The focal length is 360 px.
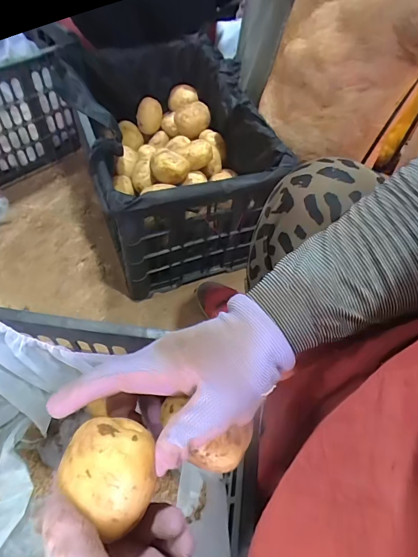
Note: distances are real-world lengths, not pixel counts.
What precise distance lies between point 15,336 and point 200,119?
60.3 centimetres

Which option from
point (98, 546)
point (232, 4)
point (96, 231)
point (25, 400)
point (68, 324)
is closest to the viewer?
point (98, 546)

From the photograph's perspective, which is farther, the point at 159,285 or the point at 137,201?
the point at 159,285

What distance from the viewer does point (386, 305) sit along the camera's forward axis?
0.273m

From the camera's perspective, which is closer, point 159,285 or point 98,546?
point 98,546

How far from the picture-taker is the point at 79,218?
88.0cm

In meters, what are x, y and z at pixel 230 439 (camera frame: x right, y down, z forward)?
(0.015, 0.110, 0.244)

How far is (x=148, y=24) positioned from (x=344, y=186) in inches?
34.82

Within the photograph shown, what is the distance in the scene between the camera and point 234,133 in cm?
72.2

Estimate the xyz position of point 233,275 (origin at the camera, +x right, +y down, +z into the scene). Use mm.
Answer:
(55, -6, 813)

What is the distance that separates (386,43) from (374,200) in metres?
0.382

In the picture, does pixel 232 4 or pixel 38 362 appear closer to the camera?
pixel 38 362

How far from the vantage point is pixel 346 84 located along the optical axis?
1.854 ft

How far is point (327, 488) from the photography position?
0.894 feet

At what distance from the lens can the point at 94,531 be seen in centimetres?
20.2

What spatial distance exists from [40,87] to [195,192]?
0.528 meters

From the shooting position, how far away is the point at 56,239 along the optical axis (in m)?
0.834

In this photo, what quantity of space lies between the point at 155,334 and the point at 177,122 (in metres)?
0.570

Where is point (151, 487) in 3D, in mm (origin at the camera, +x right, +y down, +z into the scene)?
(-34, 125, 214)

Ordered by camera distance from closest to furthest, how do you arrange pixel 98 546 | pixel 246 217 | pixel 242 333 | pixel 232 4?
pixel 98 546, pixel 242 333, pixel 246 217, pixel 232 4

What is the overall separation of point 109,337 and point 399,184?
35.4 cm

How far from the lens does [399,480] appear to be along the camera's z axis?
222 millimetres

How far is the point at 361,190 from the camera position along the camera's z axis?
1.124 ft
